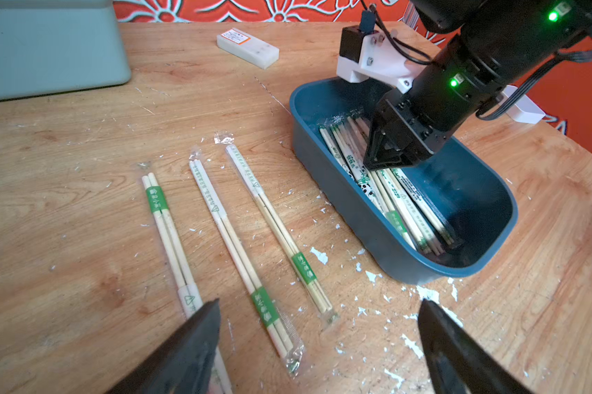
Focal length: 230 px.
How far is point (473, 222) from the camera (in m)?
0.270
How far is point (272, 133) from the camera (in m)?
0.310
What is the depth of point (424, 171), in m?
0.313
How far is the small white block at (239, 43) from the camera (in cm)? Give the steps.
Real size ≈ 10.4 cm
Edge pixels: (220, 34), (275, 61)
Size in the image = √((275 − 220)² + (61 − 34)²) = 61 px
Depth = focal length × real size ÷ size in the image = 230 × 10.4 ÷ 61 = 39.2 cm
